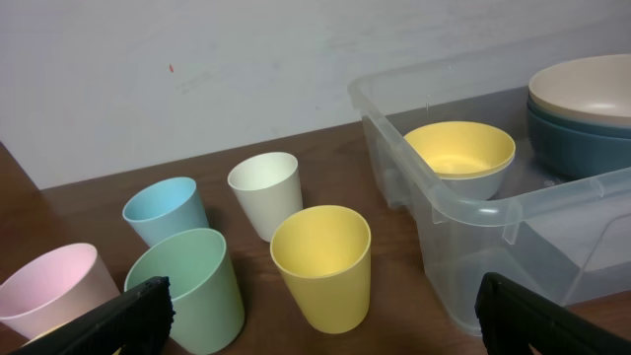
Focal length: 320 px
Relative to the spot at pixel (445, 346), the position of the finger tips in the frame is higher.
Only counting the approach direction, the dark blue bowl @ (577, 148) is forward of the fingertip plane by 22.0 cm.
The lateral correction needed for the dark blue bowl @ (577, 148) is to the right.
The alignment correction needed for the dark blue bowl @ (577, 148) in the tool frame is 25.3 cm right and 3.8 cm down.
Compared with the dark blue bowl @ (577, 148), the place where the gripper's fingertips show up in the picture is lower.
